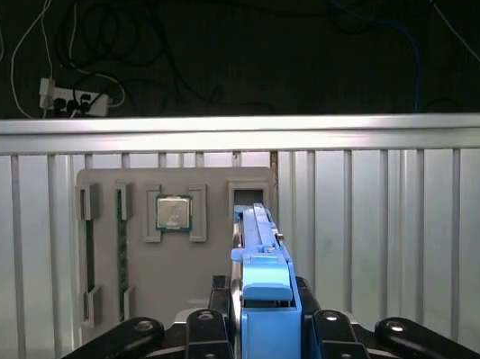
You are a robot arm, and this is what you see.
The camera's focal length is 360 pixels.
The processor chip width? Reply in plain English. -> The processor chip has a width of 35 mm.
